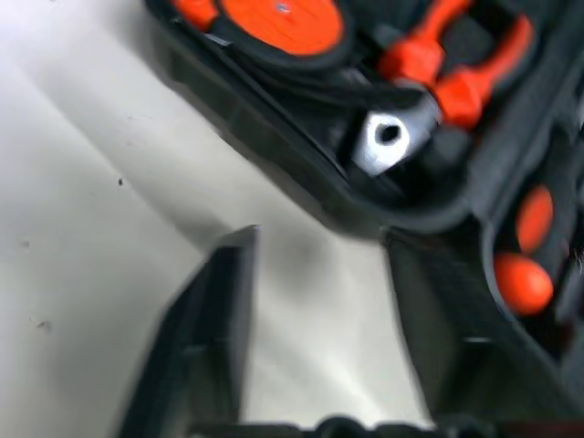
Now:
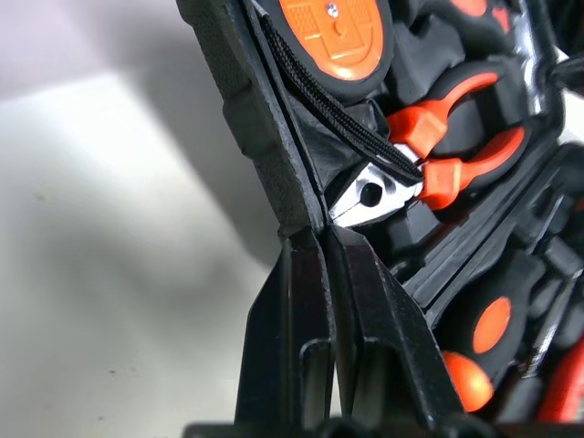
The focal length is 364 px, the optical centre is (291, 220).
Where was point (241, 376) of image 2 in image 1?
on the gripper
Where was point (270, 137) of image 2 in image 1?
on the gripper
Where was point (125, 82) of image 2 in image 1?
out of view
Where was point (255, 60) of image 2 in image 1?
moved
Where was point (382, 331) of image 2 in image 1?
on the gripper
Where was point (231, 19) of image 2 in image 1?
moved
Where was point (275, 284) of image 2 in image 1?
on the gripper
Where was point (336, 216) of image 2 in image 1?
moved
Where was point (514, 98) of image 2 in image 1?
out of view
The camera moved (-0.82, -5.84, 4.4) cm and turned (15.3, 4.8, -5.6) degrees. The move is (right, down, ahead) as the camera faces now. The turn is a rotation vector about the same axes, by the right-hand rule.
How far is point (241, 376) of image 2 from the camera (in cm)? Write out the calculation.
Match in image 1: it moves with the camera, so can't triangulate
Estimated depth ≈ 5.9 cm
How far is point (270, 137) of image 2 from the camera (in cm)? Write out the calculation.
Match in image 1: it moves with the camera, so can't triangulate
Estimated depth ≈ 9.3 cm
